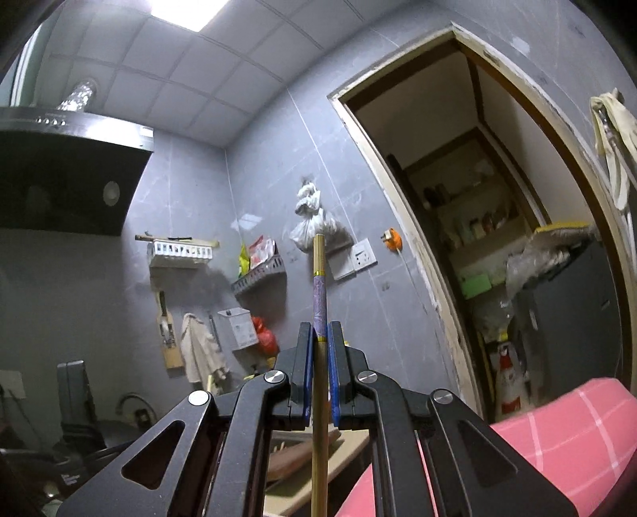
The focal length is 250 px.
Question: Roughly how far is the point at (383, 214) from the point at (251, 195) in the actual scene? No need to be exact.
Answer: 723 mm

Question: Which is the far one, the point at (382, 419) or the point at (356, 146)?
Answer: the point at (356, 146)

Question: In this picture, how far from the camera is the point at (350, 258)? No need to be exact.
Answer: 846 mm

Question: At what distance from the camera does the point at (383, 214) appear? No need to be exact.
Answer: 789 mm

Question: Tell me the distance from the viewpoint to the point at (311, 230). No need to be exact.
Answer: 847 mm

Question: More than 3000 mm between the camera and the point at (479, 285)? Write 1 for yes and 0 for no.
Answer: 0

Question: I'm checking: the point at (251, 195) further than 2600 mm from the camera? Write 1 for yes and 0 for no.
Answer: 0

